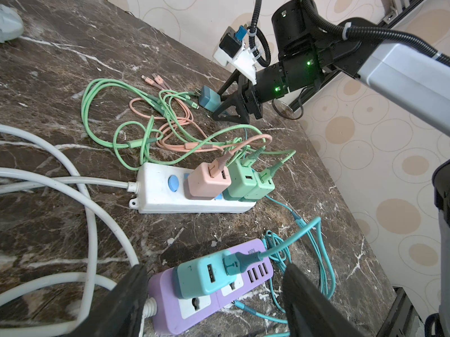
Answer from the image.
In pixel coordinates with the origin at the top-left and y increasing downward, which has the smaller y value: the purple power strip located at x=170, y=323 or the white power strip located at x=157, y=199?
the white power strip
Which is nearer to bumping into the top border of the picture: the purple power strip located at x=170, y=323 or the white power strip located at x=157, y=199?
the white power strip
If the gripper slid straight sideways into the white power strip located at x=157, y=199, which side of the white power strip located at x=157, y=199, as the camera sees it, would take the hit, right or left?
right
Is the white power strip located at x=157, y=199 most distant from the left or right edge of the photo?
right
